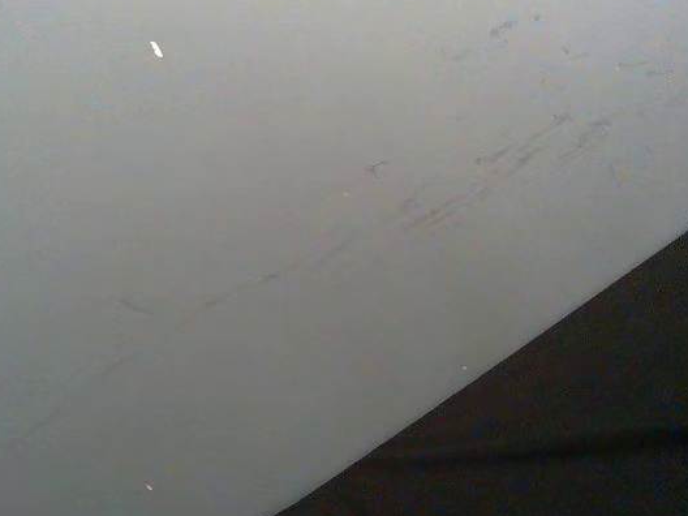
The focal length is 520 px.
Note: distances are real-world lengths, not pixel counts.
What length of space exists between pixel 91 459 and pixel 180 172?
0.20m

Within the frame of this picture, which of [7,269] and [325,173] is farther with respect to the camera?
[325,173]

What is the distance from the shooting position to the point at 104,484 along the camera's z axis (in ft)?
1.11

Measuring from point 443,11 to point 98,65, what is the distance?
0.859ft

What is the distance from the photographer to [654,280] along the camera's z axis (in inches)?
17.13

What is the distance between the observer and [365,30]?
386mm

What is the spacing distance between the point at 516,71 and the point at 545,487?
12.87 inches

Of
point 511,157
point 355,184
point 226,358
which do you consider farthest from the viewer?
point 511,157

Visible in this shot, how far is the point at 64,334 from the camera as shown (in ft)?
1.06

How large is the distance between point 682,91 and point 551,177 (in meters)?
0.18

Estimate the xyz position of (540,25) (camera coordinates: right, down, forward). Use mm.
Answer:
(168, -200, 447)

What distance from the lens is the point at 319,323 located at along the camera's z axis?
39.2 cm

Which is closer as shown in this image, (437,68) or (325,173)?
(325,173)

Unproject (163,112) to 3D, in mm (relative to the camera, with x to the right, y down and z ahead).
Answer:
(-120, -96, 335)

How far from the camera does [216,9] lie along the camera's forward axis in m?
0.34

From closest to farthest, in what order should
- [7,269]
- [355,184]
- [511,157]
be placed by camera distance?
[7,269] < [355,184] < [511,157]

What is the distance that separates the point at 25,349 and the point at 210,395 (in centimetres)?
12.4

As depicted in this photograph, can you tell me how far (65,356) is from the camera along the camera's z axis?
12.75 inches

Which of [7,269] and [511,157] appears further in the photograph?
[511,157]

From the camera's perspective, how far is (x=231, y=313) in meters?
0.36

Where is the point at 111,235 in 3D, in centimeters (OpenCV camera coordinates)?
(-15.2, -1.5, 32.9)

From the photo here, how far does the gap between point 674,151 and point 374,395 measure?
39.0cm

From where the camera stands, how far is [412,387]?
42.9cm
